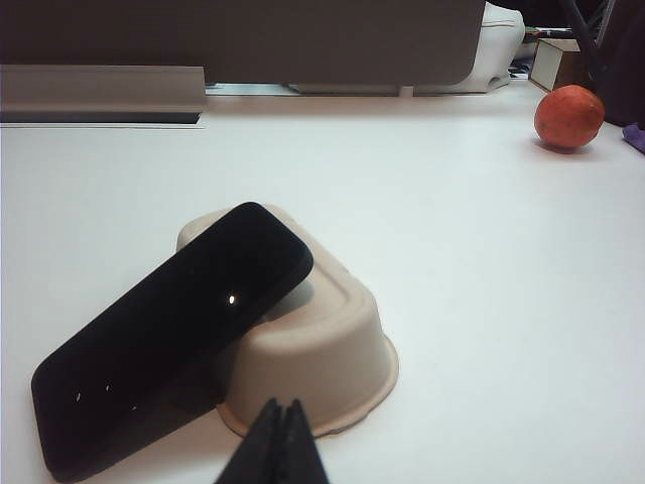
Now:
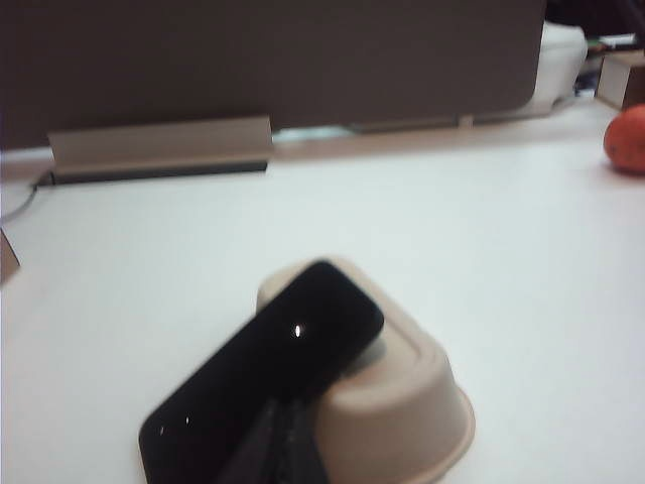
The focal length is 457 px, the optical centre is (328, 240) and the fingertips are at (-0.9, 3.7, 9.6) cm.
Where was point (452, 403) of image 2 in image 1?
[377, 347]
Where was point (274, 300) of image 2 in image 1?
[195, 240]
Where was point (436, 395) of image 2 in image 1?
[362, 338]
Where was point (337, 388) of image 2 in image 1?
[257, 329]
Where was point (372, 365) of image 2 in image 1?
[297, 307]
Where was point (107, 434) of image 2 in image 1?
out of view
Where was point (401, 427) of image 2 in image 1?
[323, 367]
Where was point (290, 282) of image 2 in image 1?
[212, 224]
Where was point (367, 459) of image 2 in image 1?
[286, 401]
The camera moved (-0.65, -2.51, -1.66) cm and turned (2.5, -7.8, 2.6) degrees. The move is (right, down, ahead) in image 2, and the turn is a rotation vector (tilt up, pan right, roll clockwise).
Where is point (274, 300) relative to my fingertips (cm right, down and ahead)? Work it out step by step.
Match in image 1: (195, 240)
Lens distortion: small
With the camera's turn undone = (195, 240) rotated by (-2.5, 7.8, -2.6) degrees = (261, 264)
Parallax in y = 264 - 300 = -36 px
Pixels from centre = 264 - 240 = 24 px
Depth = (focal length × move down - pixels from centre × move ahead) / parallax = (457 × (-2.51) - 24 × (-1.66)) / (-36) = (-1147.07 - (-39.84)) / (-36) = -1107.23 / (-36) = 30.8 cm
Right of the camera = (x - centre x) × depth / focal length = (274 - 328) × 30.8 / 457 = -3.6 cm
Down from the camera = (y - centre y) × depth / focal length = (300 - 240) × 30.8 / 457 = 4.0 cm
Offset = (right, down, depth) - fingertips = (-3.6, 4.0, 30.8) - (-0.9, 3.7, 9.6) = (-2.7, 0.3, 21.2) cm
Is that point where the fingertips would close? no
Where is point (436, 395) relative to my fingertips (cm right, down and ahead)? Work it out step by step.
Match in image 1: (362, 338)
Lens distortion: small
With the camera's turn undone = (362, 338) rotated by (-2.5, 7.8, -2.6) degrees = (431, 358)
Parallax in y = 358 - 395 = -37 px
Pixels from centre = 358 - 240 = 118 px
Depth = (focal length × move down - pixels from centre × move ahead) / parallax = (457 × (-2.51) - 118 × (-1.66)) / (-37) = (-1147.07 - (-195.88)) / (-37) = -951.19 / (-37) = 25.7 cm
Right of the camera = (x - centre x) × depth / focal length = (436 - 328) × 25.7 / 457 = 6.1 cm
Down from the camera = (y - centre y) × depth / focal length = (395 - 240) × 25.7 / 457 = 8.7 cm
Offset = (right, down, depth) - fingertips = (6.1, 8.7, 25.7) - (-0.9, 3.7, 9.6) = (7.0, 5.0, 16.1) cm
Is that point where the fingertips would close? no
